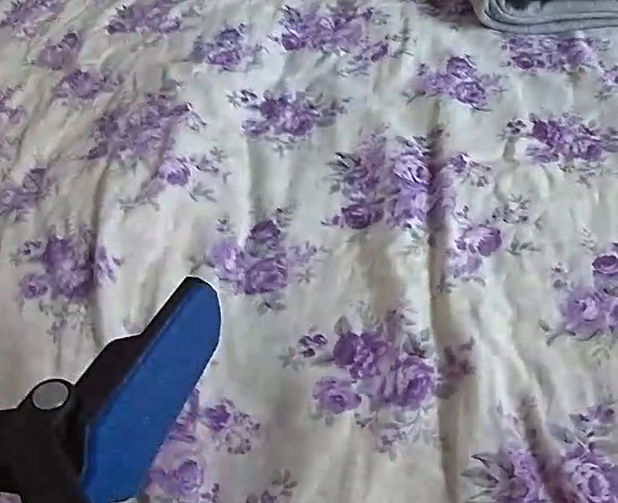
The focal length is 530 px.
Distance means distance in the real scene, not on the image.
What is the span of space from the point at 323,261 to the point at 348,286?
18 millimetres

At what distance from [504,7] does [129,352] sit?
0.339 meters

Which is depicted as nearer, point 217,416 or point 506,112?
point 217,416

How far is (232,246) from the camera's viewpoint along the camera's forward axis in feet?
0.799

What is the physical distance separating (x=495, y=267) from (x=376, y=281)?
51mm

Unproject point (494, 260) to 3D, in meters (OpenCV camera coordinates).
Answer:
(0.078, 0.005, 0.218)

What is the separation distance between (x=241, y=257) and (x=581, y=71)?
23.3cm

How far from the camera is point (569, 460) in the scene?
6.28 inches

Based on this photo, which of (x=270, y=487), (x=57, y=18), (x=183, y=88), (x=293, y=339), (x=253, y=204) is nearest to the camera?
(x=270, y=487)

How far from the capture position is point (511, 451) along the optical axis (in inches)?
6.57

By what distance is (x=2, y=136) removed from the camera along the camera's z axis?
312mm

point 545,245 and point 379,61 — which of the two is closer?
point 545,245

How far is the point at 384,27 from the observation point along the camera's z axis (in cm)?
34.3

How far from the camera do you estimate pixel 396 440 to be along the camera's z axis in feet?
0.585

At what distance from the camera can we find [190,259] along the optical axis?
23.4cm

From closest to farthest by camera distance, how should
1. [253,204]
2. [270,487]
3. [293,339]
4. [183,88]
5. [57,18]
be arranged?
[270,487]
[293,339]
[253,204]
[183,88]
[57,18]

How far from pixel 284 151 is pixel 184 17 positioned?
0.171 metres

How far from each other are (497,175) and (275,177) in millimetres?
112

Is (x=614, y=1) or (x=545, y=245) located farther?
(x=614, y=1)

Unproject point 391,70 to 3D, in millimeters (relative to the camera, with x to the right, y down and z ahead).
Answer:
(50, -112, 314)

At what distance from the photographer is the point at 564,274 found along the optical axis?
0.677ft

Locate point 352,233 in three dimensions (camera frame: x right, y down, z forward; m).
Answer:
(0.019, -0.008, 0.240)

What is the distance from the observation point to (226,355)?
0.691 ft
